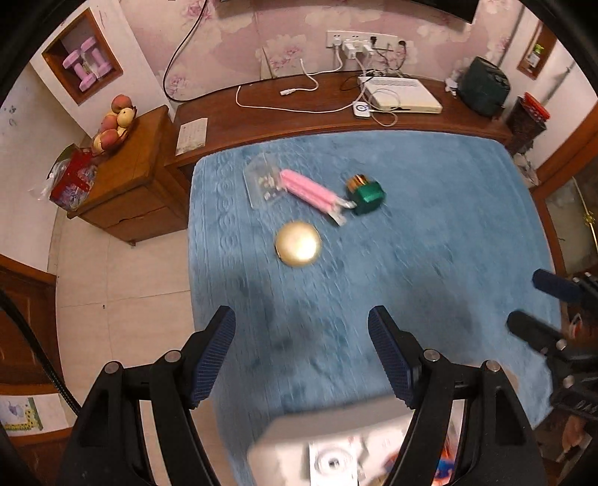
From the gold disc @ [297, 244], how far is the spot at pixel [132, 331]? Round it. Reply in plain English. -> Around 112 cm, point to point.
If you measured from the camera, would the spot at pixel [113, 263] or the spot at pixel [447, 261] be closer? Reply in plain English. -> The spot at pixel [447, 261] is closer to the camera.
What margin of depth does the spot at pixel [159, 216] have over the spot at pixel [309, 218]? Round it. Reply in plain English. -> It's 54 cm deeper.
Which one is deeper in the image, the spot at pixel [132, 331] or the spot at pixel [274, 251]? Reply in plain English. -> That would be the spot at pixel [132, 331].
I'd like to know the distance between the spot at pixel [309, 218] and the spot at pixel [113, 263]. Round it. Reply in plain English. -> approx 128 cm
